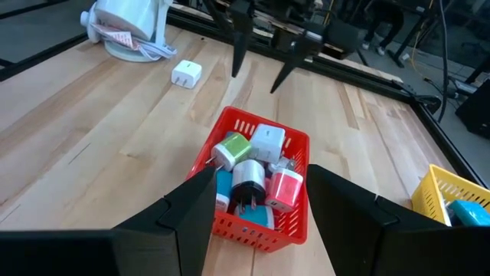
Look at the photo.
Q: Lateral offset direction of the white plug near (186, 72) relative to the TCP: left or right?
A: Left
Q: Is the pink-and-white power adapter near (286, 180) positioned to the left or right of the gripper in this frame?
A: Right
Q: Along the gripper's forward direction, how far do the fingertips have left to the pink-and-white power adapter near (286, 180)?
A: About 12.0 centimetres
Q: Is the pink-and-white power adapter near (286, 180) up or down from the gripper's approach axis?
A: Down
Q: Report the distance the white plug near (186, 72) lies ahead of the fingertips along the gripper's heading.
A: About 33.0 centimetres
